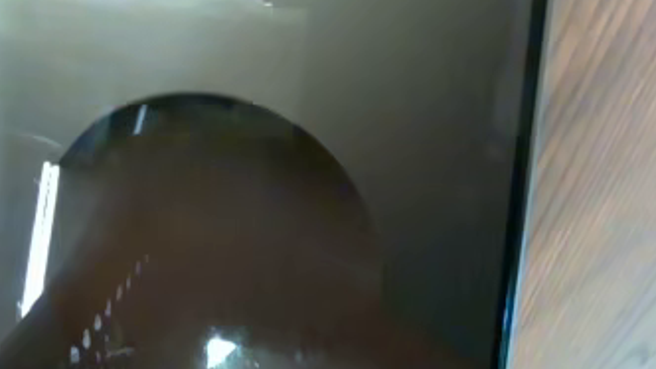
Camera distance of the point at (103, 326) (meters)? 0.081 meters.
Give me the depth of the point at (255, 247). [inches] 3.2 inches.
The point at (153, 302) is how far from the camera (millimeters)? 81 millimeters.
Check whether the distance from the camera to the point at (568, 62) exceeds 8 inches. Yes.
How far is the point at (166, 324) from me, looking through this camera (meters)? 0.082 meters.
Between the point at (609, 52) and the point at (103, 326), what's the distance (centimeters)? 29.1 centimeters.
